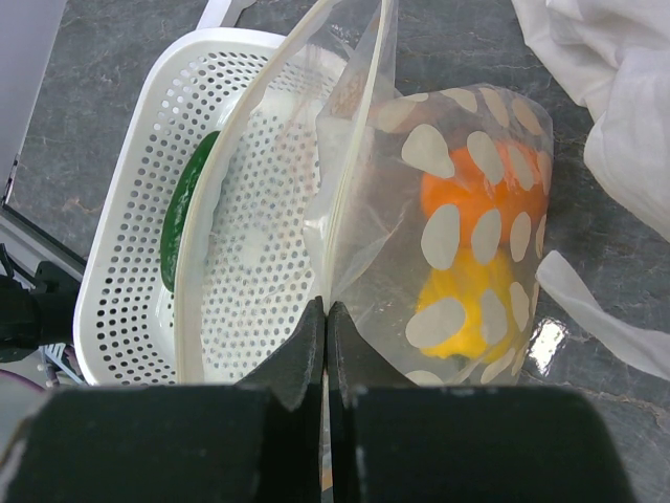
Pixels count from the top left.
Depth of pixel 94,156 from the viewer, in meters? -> 0.531 meters.
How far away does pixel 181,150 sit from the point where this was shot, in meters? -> 0.430 meters.
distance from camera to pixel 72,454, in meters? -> 0.031 meters.
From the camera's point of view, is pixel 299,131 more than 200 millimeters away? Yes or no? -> Yes.
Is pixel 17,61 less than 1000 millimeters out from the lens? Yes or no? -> Yes.
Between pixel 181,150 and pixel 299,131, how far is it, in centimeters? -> 13.1 centimeters.
